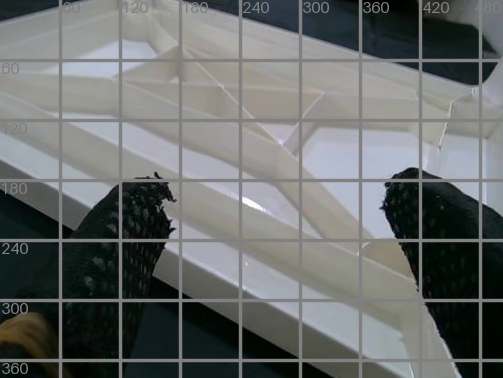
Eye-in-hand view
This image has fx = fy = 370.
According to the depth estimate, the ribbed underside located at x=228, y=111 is eleven inches from the camera.
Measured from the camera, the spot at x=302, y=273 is seven inches away.
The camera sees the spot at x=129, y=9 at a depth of sixteen inches.
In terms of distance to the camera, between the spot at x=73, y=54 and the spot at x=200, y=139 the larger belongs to the spot at x=73, y=54.
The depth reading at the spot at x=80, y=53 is fourteen inches.
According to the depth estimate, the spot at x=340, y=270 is seven inches from the camera.
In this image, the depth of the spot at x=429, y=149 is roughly twelve inches.
